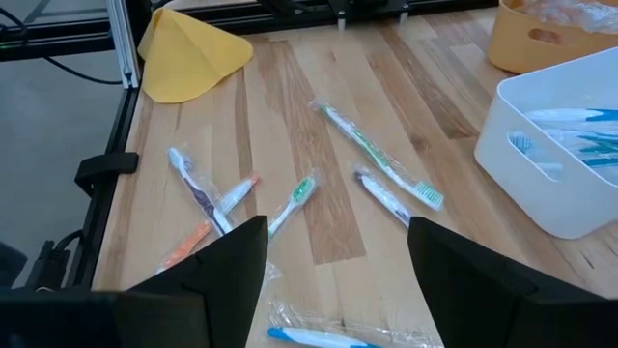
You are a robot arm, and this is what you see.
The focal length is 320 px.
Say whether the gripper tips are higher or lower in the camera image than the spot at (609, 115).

lower

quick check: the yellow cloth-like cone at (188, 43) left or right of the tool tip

left

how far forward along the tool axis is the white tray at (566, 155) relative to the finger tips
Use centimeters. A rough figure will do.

~13 cm

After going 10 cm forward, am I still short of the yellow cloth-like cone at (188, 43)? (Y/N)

Y

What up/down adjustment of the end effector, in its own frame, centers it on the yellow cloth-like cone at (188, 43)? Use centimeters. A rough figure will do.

up: 7 cm

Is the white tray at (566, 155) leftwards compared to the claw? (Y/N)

N

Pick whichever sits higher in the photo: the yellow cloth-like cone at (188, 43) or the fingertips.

the yellow cloth-like cone at (188, 43)

